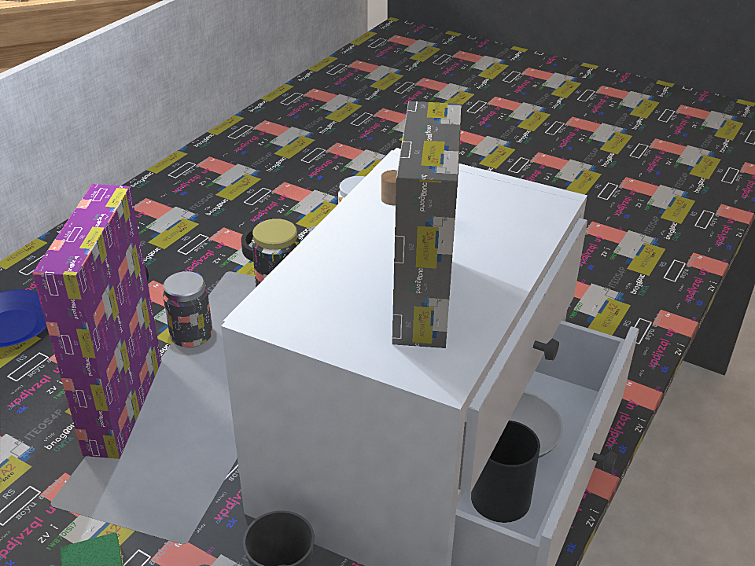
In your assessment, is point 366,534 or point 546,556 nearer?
point 546,556

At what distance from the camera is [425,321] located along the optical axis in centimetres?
97.2

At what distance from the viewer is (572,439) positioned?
4.268ft

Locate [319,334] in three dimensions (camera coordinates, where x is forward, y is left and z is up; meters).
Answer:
(1.010, 0.064, -0.057)

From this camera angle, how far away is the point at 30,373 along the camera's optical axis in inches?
56.25

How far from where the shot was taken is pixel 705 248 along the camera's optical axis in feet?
5.63

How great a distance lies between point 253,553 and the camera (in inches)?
43.47

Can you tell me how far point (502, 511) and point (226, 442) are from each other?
1.349ft

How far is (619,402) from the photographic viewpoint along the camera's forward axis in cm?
134.1

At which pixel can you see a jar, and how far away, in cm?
(187,309), 142.6 cm

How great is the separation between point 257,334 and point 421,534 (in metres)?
0.30

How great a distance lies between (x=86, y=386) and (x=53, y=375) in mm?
250

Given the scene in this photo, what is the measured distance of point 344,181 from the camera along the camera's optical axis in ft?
5.58

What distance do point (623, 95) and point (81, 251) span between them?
4.983 ft

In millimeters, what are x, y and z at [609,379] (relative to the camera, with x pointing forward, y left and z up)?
(1210, -307, -127)

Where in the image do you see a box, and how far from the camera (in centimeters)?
(425, 223), 89.8 centimeters

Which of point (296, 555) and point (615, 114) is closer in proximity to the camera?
point (296, 555)

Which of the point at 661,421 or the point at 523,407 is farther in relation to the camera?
the point at 661,421

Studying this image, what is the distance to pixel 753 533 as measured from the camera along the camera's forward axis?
2.22 metres
